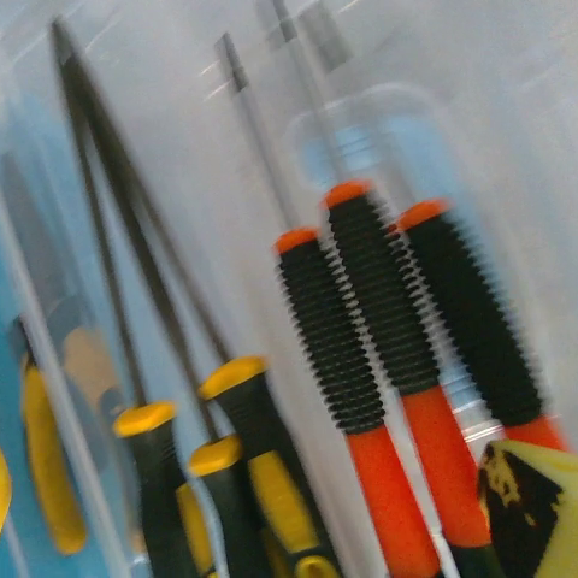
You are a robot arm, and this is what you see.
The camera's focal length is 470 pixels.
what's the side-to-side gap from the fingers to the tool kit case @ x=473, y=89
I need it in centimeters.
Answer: 9.4 cm to the right
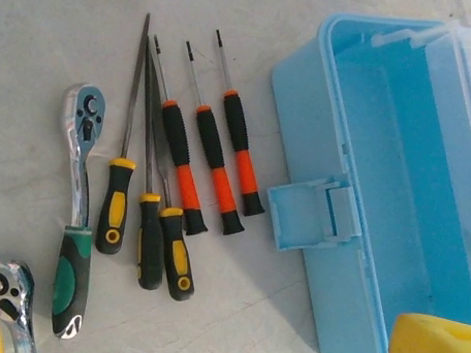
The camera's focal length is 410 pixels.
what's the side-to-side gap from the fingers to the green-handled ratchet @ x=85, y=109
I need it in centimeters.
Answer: 6.6 cm to the left
